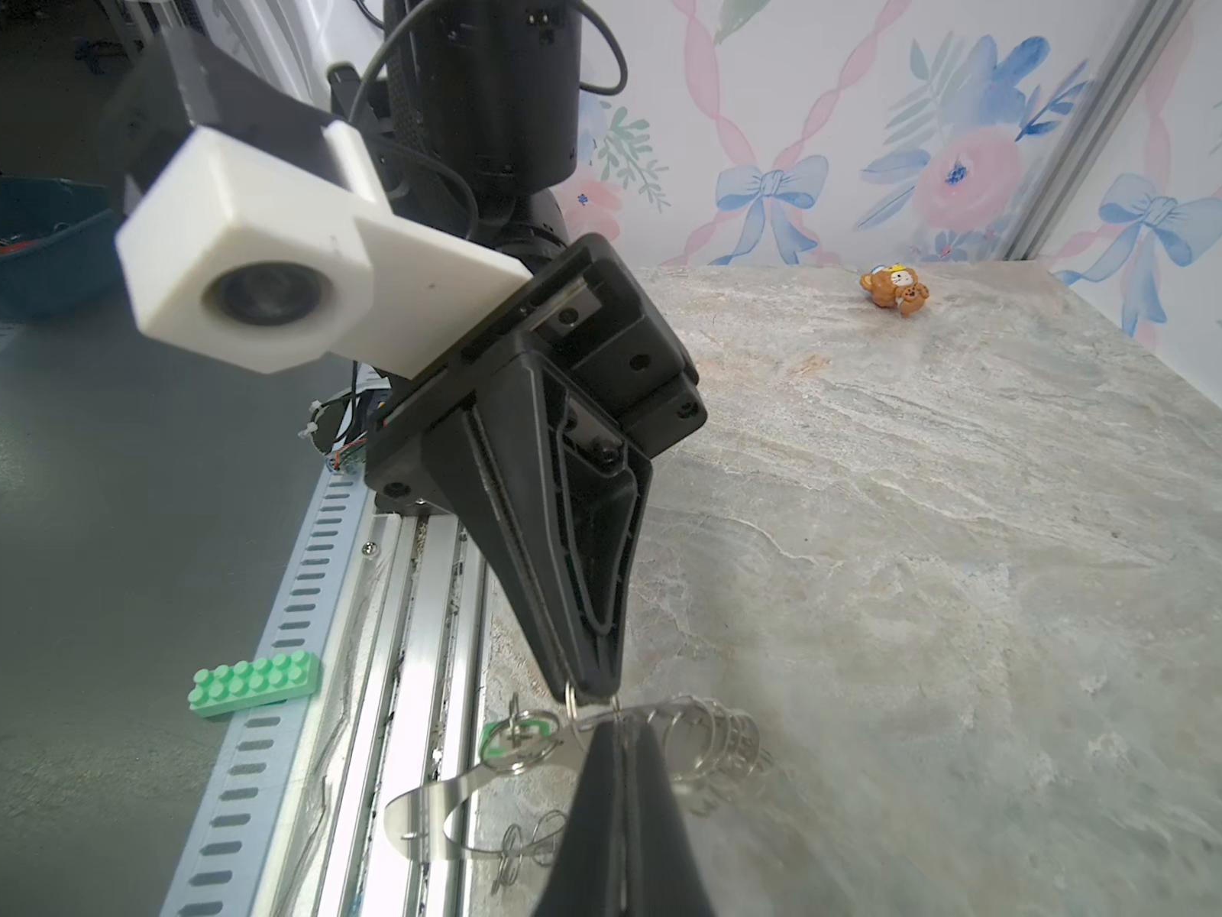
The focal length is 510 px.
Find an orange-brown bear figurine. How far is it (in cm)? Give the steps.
Pixel: (893, 284)
Opposite edges: (878, 266), (914, 312)
Size in pixels = √((914 − 878)² + (312 − 266)²) = 58 px
Physical size ≈ 6.4 cm
Distance from the camera = focal length × physical size / size in pixels = 510 × 6.4 / 58 = 56.3 cm
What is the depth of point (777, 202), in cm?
68.1
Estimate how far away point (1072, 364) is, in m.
0.562
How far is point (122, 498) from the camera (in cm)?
38.4
